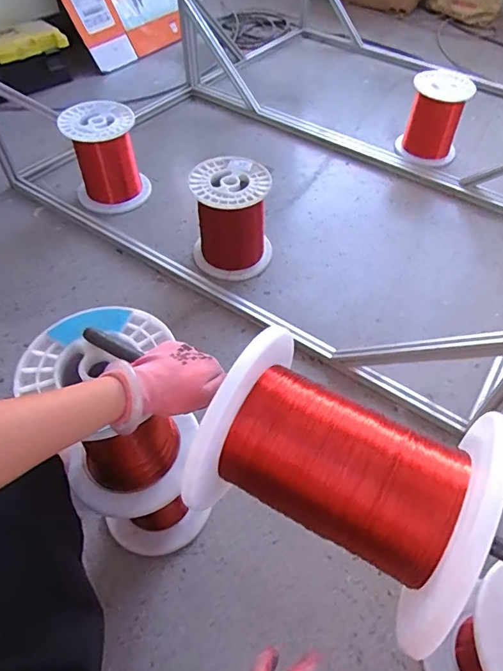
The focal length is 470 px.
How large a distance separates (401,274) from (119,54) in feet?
5.073

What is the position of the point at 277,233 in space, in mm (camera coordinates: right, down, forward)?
(77, -296, 1330)

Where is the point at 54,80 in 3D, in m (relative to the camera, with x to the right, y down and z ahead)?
(-0.776, -1.009, 1.862)

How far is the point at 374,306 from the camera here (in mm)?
1176

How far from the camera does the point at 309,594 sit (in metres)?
0.789

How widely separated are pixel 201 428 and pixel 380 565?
0.195 meters

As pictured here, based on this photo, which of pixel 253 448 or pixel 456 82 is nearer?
pixel 253 448

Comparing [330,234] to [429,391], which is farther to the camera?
[330,234]

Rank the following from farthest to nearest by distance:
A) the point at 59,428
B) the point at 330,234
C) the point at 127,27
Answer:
the point at 127,27, the point at 330,234, the point at 59,428

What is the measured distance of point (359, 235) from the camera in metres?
1.322

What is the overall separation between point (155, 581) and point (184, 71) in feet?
5.657

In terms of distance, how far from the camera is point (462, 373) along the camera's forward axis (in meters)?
1.043

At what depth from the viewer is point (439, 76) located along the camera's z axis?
140.8 centimetres

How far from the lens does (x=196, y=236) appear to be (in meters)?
1.325

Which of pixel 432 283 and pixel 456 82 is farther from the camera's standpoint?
pixel 456 82

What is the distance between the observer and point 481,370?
1.043 metres

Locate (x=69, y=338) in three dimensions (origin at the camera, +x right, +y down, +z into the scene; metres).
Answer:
(-0.211, 0.002, 0.561)

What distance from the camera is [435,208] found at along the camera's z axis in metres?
1.416

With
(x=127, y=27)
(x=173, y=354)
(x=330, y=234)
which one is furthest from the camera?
(x=127, y=27)

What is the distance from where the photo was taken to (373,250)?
4.217ft

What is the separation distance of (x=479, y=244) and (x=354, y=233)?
37.1 cm

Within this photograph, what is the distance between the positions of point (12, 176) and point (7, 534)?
127.2 cm

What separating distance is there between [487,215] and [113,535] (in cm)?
133.0
